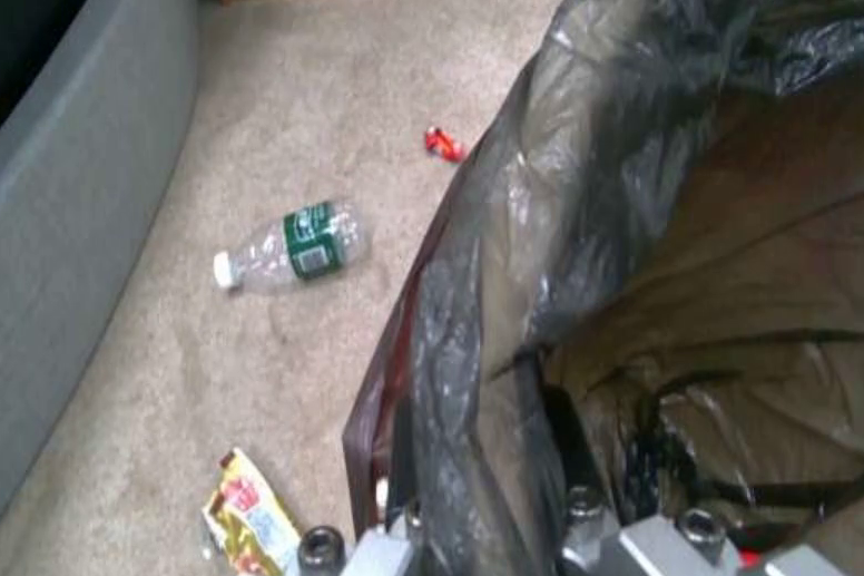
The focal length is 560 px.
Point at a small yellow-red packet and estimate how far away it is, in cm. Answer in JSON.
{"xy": [249, 525], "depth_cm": 54.1}
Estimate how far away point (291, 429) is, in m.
0.620
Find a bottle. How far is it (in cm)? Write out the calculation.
Location: (321, 238)
Edges: (214, 276), (363, 224)
Span in the image = √((363 - 214)² + (276 - 224)²) = 158 px
Actual span ≈ 19.5 cm
Depth = focal length · actual span / span in the image = 560 · 19.5 / 158 = 69.1 cm
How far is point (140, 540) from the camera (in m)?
0.578
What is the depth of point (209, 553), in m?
0.557
